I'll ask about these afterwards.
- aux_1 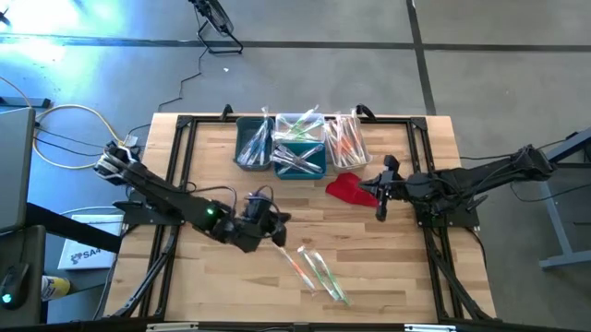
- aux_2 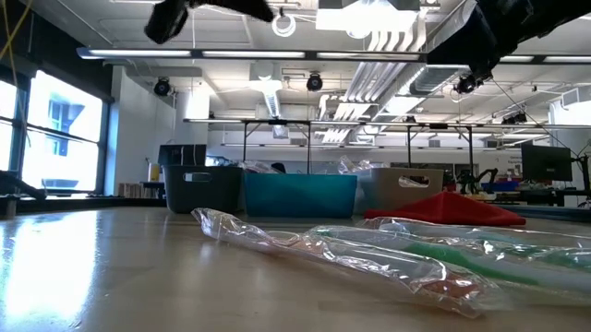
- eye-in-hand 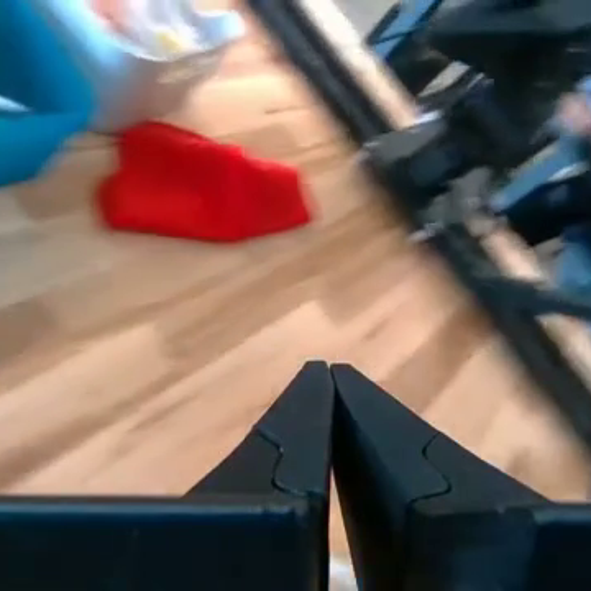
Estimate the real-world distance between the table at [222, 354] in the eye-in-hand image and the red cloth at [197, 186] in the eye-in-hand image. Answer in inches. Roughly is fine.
5

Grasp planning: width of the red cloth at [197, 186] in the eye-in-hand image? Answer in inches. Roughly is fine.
3

